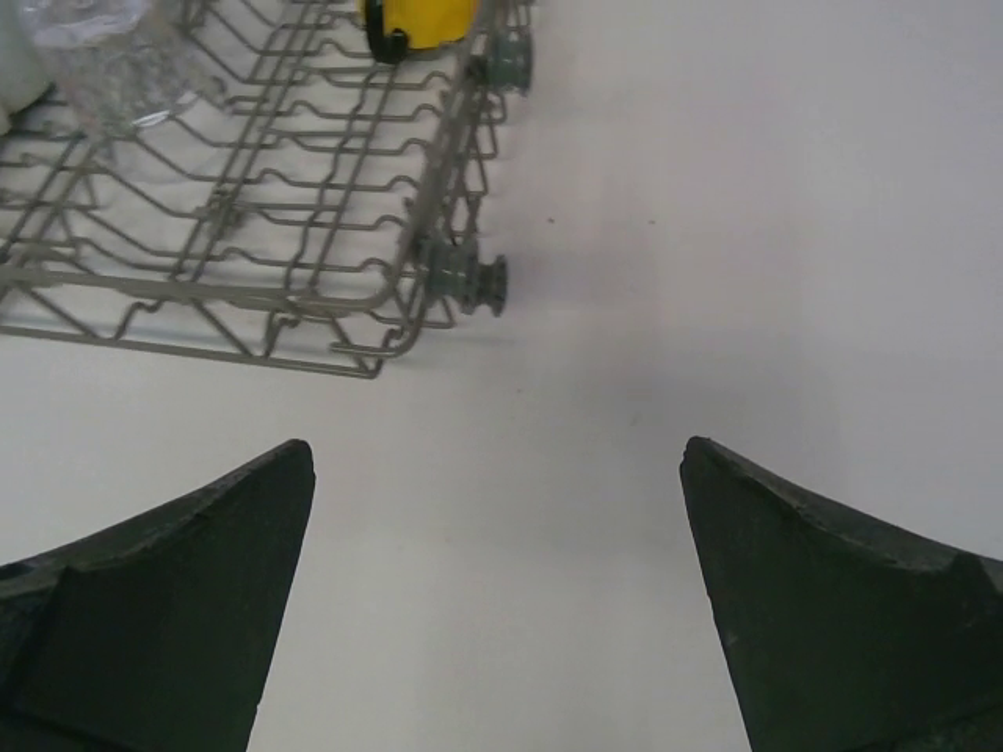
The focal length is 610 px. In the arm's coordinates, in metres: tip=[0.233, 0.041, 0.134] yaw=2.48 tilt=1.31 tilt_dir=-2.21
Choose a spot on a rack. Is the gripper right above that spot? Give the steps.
Rack: pixel (307, 249)
Spot straight below the gripper: (531, 532)
Error right in the image ≈ -0.122 m
Error up in the image ≈ 0.158 m
Image right, in the arm's axes = (cos(yaw), sin(yaw)) = (cos(2.48), sin(2.48)) = (-0.789, 0.614)
Image up, in the arm's axes = (-sin(yaw), cos(yaw)) = (-0.614, -0.789)
Move = error right × image right + error up × image up = -0.122 × (-0.789, 0.614) + 0.158 × (-0.614, -0.789) = (-0.001, -0.200) m
Goal = tip + move = (0.233, 0.041) + (-0.001, -0.200) = (0.232, -0.159) m
Length of the move = √((-0.001)² + (-0.200)²) = 0.200 m
Lined up (within 0.02 m)? 0.200 ≥ 0.02, so no
